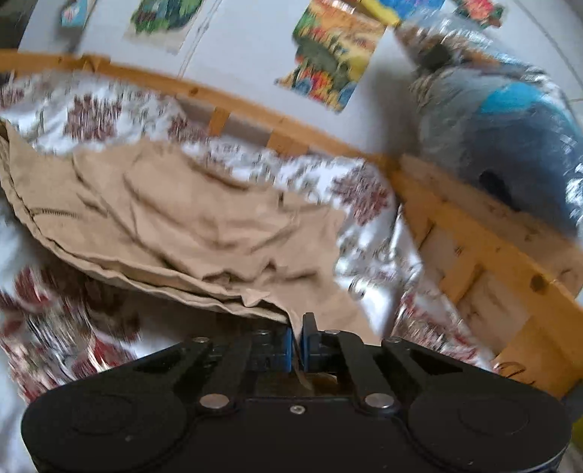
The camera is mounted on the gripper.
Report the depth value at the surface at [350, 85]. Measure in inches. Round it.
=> Approximately 32 in.
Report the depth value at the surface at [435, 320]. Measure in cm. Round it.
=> Approximately 28 cm.
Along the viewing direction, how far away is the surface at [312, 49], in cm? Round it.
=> Approximately 76 cm.
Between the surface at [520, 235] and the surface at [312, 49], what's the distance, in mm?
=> Approximately 788 mm.
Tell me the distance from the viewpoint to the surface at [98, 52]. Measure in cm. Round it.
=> Approximately 69 cm.
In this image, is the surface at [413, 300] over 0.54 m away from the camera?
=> No.
